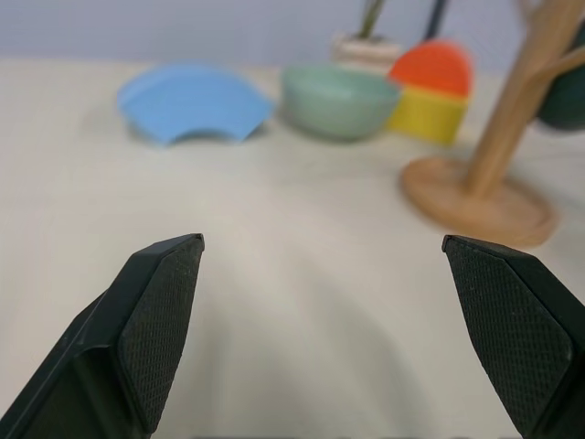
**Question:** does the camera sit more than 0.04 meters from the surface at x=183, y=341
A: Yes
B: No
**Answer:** A

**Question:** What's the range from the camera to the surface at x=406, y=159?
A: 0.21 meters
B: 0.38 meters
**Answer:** B

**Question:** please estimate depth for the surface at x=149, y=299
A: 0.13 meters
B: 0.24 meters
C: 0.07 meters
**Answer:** C

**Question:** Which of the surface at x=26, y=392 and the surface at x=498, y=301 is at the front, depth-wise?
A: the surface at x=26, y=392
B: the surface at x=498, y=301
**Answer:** A

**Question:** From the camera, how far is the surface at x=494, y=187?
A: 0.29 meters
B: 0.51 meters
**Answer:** A

